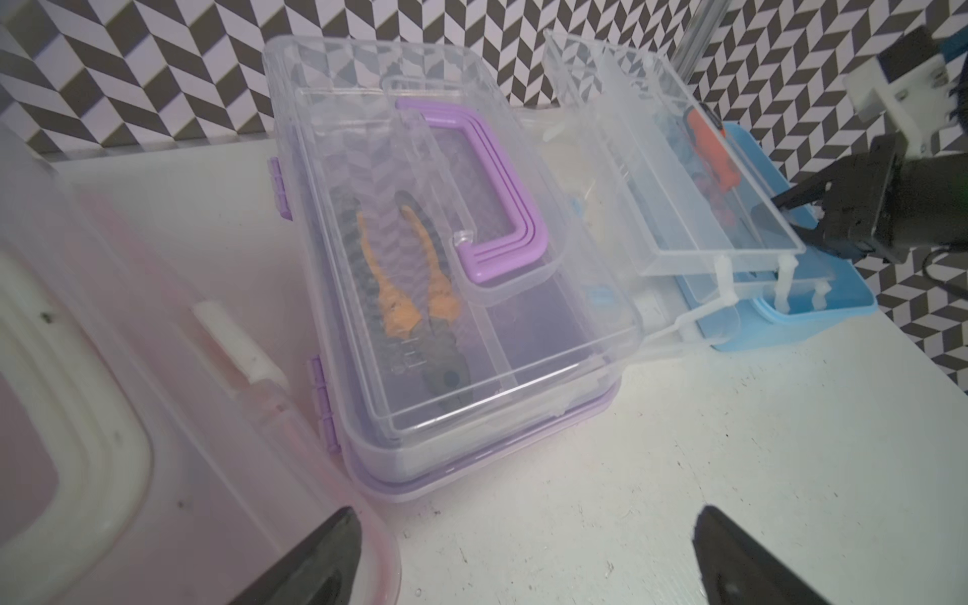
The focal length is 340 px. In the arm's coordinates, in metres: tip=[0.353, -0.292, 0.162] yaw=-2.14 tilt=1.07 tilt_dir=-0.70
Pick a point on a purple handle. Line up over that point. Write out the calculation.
Purple handle: pixel (489, 259)
Spot straight below the gripper: (447, 532)
Offset right in the image: about 0.000 m
Offset up in the image: about 0.107 m
Image right, in the arm's axes = (cos(yaw), sin(yaw)) = (cos(-2.14), sin(-2.14)) = (-0.539, -0.842)
Image up, in the arm's axes = (-sin(yaw), cos(yaw)) = (0.842, -0.539)
Move = offset right * image right + offset up * image up = 0.000 * (-0.539, -0.842) + 0.107 * (0.842, -0.539) = (0.090, -0.058) m
Goal = tip + move = (0.353, -0.292) + (0.090, -0.058) = (0.443, -0.350) m
Distance to move = sqrt(0.090^2 + (-0.058)^2) = 0.107 m
Lined up before the move (within 0.02 m)? 0.107 >= 0.02, so no
